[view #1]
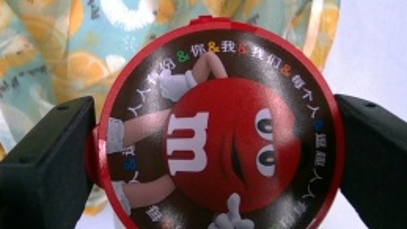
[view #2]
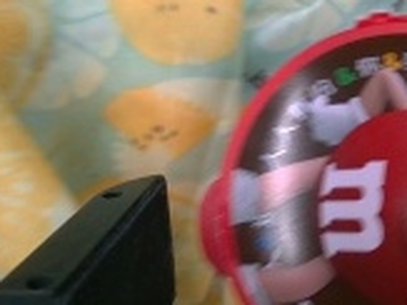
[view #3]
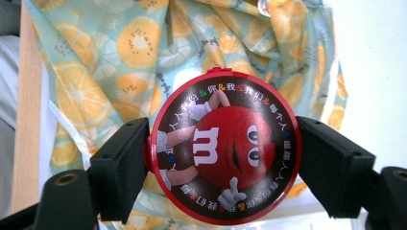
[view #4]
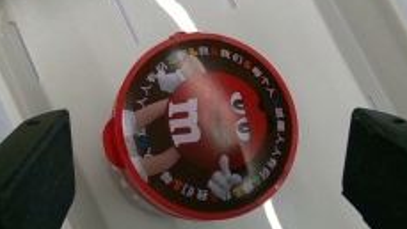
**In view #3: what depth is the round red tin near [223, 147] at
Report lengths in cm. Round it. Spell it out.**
Nine centimetres

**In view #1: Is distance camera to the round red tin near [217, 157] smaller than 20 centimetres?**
Yes

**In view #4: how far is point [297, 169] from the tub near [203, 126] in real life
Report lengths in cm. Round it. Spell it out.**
Eleven centimetres

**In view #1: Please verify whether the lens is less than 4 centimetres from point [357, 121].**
No

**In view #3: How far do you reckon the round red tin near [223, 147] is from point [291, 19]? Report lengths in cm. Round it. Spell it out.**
Seventeen centimetres

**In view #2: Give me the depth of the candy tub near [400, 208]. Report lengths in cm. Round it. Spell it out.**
Eight centimetres

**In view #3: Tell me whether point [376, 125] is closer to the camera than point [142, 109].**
No

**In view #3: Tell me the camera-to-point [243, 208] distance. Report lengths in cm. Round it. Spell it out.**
Nine centimetres

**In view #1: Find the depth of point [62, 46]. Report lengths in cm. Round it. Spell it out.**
Twenty-three centimetres

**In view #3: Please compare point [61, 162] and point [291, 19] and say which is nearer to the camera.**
Point [61, 162]

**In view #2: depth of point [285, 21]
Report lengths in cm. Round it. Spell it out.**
Fifteen centimetres

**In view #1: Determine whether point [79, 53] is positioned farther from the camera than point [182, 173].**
Yes

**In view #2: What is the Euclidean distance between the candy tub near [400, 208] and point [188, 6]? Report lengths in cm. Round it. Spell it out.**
Eight centimetres

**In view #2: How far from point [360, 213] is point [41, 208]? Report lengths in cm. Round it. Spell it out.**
Seven centimetres

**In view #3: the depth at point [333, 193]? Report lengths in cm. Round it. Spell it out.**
Seven centimetres

